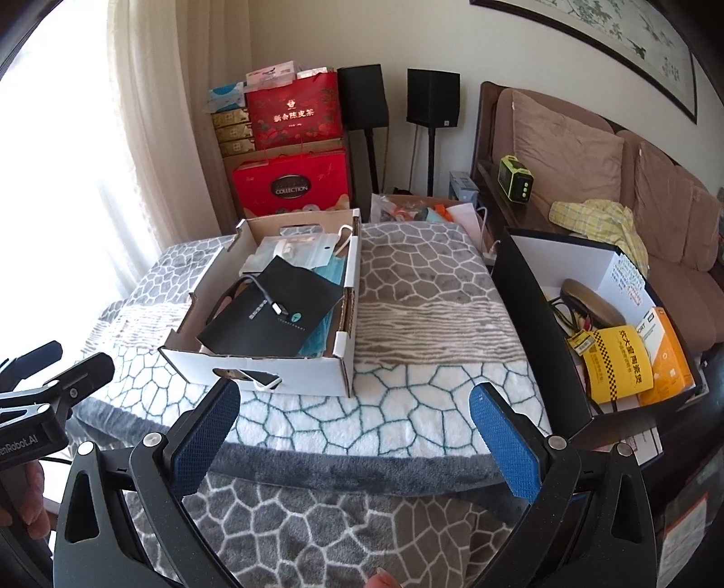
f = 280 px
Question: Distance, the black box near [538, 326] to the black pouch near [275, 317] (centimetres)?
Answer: 29.3 centimetres.

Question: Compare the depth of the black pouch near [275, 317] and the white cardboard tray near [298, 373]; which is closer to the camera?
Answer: The white cardboard tray.

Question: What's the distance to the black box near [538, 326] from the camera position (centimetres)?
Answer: 27.4 centimetres.

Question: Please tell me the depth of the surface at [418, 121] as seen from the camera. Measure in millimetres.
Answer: 993 millimetres.

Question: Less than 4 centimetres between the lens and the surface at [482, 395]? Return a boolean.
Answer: False

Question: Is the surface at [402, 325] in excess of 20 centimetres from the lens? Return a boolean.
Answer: True

